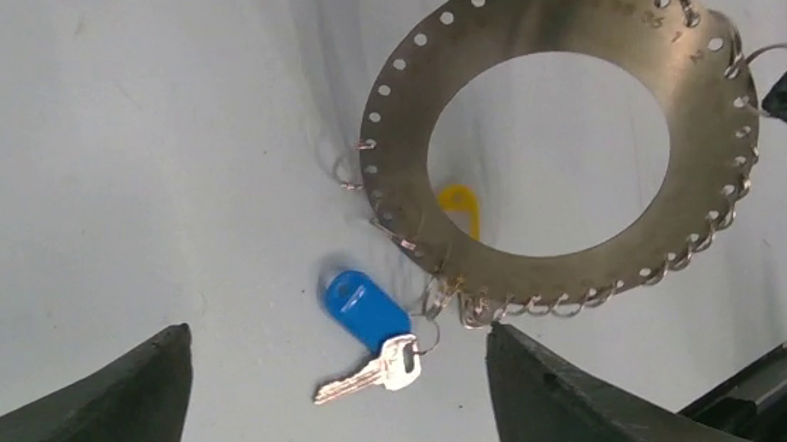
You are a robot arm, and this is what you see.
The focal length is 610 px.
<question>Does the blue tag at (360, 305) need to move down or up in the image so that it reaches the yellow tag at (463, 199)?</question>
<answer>up</answer>
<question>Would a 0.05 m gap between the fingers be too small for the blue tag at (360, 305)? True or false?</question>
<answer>false</answer>
